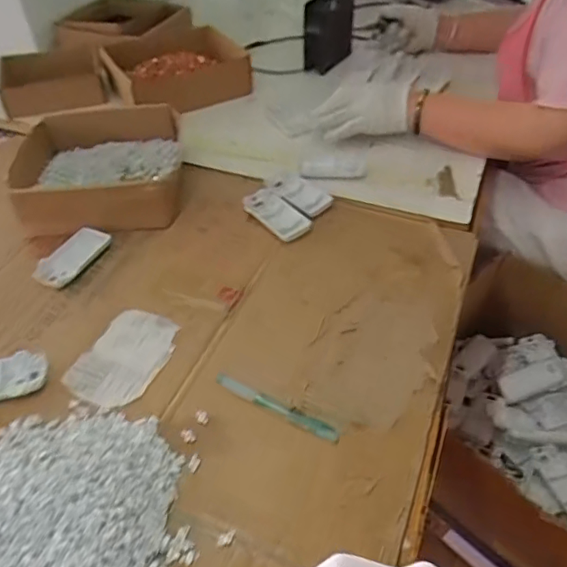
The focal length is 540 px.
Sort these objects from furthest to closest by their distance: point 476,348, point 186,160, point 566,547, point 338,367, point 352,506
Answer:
point 476,348 > point 186,160 > point 566,547 > point 338,367 > point 352,506

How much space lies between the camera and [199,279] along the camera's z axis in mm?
618

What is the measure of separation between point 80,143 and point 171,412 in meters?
0.467

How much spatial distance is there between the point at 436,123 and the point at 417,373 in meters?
0.383

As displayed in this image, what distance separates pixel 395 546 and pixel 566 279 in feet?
1.844

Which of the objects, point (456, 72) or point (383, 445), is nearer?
point (383, 445)

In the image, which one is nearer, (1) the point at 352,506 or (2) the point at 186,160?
(1) the point at 352,506

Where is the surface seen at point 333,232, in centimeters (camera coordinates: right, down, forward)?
(6.1, -6.2, 66.6)

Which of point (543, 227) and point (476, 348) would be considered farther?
point (476, 348)

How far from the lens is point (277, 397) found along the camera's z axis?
0.520 meters

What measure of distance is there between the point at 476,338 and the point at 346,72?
1.646 ft

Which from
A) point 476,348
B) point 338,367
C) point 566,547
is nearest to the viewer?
point 338,367

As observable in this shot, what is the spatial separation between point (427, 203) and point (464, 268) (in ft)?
0.428

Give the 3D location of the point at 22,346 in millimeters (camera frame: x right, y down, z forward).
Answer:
(-272, 66, 566)

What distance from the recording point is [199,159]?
786 mm

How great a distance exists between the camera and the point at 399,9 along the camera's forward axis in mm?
909

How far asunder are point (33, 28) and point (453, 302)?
2.861 feet

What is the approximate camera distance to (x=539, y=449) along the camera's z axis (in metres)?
0.718

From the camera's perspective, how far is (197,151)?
78.5cm

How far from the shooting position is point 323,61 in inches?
37.21

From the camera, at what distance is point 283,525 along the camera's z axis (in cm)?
43.3

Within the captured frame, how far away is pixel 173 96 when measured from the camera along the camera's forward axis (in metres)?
0.907

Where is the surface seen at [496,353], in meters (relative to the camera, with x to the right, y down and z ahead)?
(0.338, 0.111, 0.864)
